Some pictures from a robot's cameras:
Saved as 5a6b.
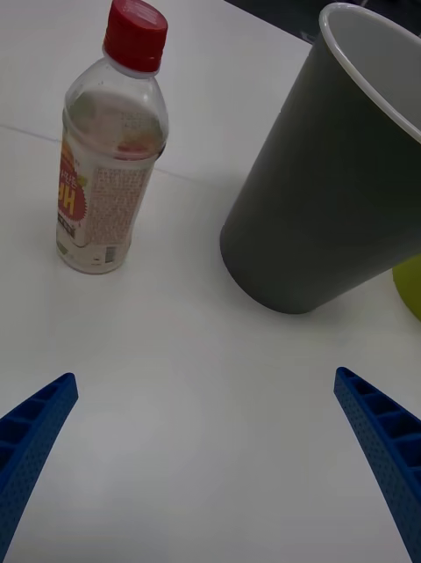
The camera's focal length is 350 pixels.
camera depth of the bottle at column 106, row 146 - 21.0 centimetres
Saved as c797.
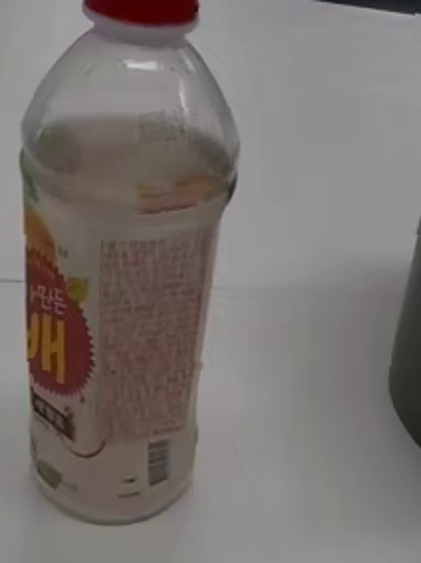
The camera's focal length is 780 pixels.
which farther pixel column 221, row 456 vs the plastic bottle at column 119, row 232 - pixel column 221, row 456
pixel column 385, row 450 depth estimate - 36.2 centimetres
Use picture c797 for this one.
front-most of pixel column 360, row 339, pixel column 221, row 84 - pixel column 360, row 339
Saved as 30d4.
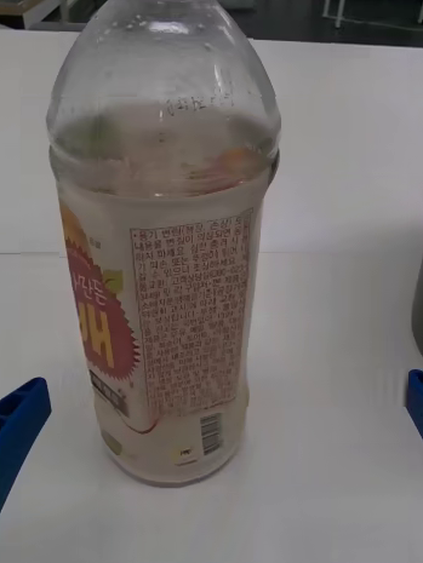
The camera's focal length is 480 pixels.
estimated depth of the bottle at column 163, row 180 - 11.8 centimetres
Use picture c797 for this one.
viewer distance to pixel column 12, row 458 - 33.3 centimetres
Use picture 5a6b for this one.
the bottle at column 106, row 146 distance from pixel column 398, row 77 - 30.0 centimetres
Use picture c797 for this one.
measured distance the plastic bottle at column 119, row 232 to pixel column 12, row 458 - 14.6 centimetres
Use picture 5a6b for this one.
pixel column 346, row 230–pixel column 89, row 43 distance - 48.5 centimetres
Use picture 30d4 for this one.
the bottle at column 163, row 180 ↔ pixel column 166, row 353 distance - 6.3 centimetres
